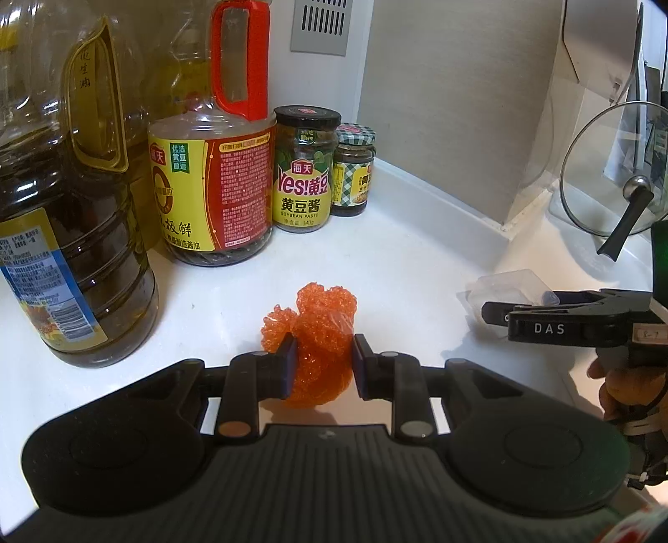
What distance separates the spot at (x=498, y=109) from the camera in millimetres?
238
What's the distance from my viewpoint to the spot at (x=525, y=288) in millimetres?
261
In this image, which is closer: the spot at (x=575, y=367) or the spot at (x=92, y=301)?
spot at (x=92, y=301)
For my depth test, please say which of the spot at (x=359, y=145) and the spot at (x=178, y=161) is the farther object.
spot at (x=359, y=145)
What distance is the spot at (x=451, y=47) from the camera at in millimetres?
243
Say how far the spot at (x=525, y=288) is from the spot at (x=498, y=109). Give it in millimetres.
177
